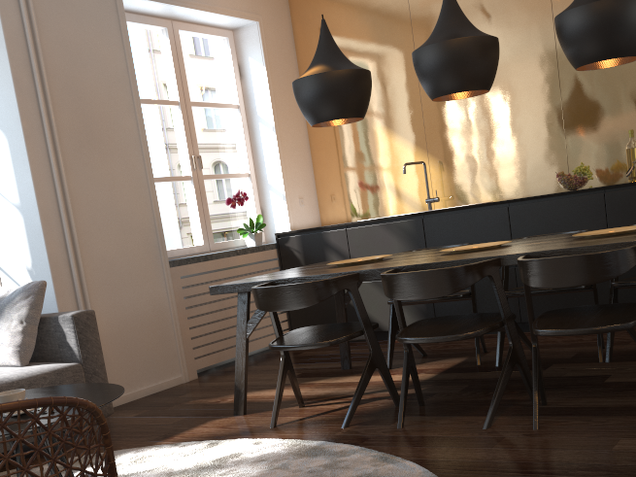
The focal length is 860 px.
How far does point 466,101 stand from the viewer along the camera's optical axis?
21.4 feet

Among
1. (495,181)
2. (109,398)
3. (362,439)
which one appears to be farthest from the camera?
(495,181)

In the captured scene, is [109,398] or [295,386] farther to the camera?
[295,386]

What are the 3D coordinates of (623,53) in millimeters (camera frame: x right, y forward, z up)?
(1276, 3669, 763)

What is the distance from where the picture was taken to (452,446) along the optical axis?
10.5 feet

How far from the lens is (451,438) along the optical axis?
3330 millimetres

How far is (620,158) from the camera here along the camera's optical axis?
593cm

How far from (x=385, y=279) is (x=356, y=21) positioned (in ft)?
12.7

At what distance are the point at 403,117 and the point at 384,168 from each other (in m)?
0.43

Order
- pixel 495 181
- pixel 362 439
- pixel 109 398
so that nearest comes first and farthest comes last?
pixel 109 398 < pixel 362 439 < pixel 495 181

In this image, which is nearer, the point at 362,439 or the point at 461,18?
the point at 362,439

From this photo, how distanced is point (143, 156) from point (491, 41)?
8.31 feet

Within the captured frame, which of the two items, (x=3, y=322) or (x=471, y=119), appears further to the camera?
(x=471, y=119)

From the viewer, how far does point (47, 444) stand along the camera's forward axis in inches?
112

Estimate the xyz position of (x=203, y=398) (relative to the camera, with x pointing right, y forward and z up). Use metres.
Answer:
(-0.68, 5.01, -0.94)

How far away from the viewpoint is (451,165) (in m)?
6.62

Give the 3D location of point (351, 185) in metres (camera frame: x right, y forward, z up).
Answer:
(0.28, 7.11, 0.43)

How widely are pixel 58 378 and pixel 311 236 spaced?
9.02 feet

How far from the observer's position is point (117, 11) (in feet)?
18.6

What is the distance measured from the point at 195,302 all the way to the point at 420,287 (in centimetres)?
275

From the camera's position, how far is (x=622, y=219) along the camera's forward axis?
527 centimetres

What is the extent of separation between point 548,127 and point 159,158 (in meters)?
17.7

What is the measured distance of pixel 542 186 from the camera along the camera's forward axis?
6248 mm
